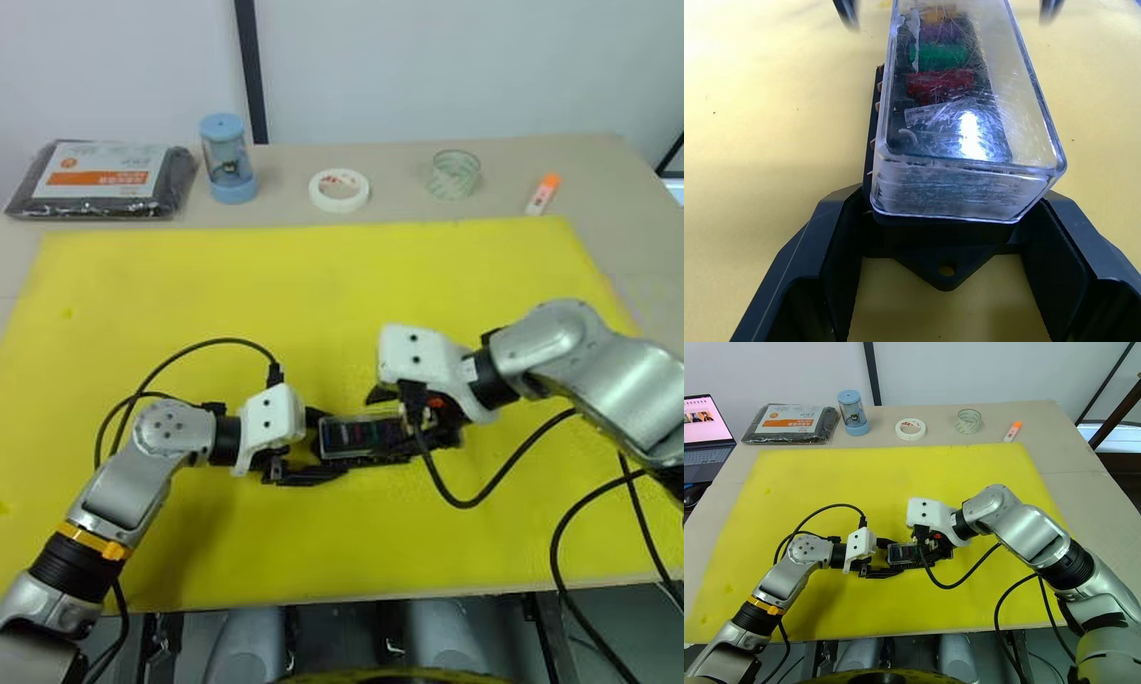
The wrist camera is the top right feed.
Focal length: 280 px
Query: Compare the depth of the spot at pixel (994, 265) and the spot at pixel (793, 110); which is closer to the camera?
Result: the spot at pixel (994, 265)
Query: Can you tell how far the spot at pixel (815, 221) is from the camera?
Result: 2.7 inches
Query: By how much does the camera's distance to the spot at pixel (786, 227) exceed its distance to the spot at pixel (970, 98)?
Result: 0.8 inches
